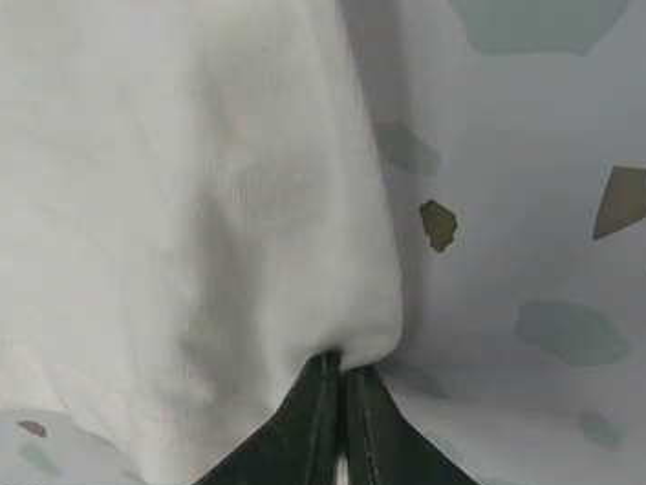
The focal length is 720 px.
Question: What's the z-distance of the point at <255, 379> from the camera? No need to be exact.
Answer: 15cm.

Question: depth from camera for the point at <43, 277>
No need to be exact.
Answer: 16cm.

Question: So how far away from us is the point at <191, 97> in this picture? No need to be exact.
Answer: 11cm.

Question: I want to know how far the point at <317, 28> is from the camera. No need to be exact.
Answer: 10cm.

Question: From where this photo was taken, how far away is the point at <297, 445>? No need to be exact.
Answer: 9cm.

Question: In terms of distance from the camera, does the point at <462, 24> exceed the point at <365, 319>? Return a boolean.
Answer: False

